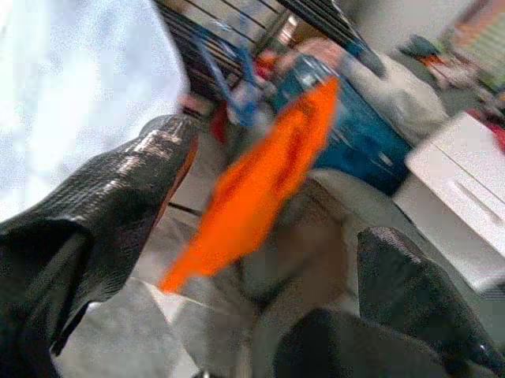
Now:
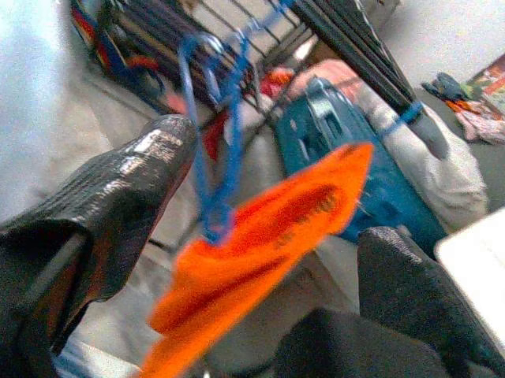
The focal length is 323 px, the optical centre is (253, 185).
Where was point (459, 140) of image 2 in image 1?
[419, 82]
